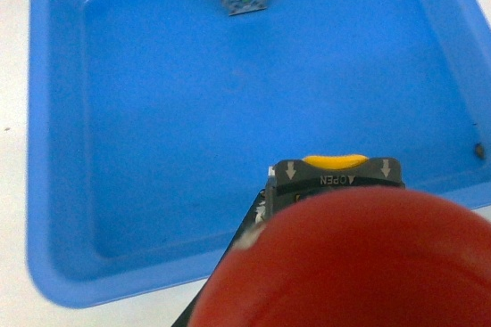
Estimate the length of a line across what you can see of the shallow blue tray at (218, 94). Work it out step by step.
True size ≈ 32.3 cm
Endpoints: (28, 142), (490, 28)
Apparent size = √((490 - 28)² + (142 - 28)²) = 476 px
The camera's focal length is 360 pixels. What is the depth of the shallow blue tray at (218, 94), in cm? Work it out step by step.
Depth = focal length × true size / apparent size = 360 × 32.3 / 476 = 24.4 cm
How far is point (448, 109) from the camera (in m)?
0.269
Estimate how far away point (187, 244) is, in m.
0.232
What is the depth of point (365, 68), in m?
0.280
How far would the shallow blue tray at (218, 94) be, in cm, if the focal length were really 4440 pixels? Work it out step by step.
Depth = focal length × true size / apparent size = 4440 × 32.3 / 476 = 301.3 cm
